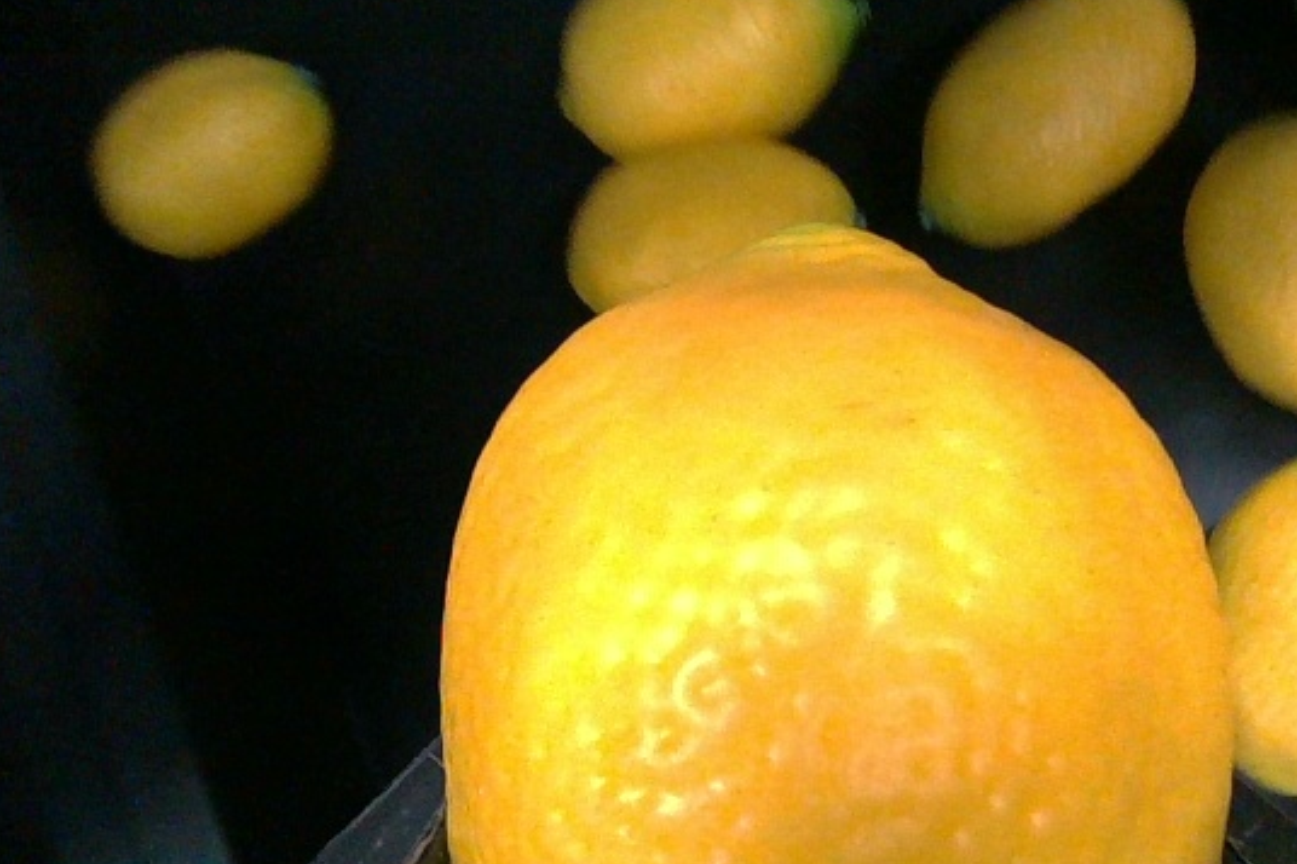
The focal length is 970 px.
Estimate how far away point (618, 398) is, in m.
0.067
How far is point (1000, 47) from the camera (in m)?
0.246
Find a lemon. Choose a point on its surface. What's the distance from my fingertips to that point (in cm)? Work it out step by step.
Where the fingertips would meet: pixel (807, 734), depth ≈ 10.0 cm
Lemon: pixel (843, 678), depth ≈ 5.9 cm
Forward = object depth - fingertip depth = 5.9 - 10.0 = -4.1 cm
Right of the fingertips ≈ -0.1 cm
Down from the fingertips ≈ -1.3 cm
Distance = √(forward² + right² + down²) = √((-4.1)² + (-0.1)² + (-1.3)²) = 4.3 cm
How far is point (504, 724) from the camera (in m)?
0.065
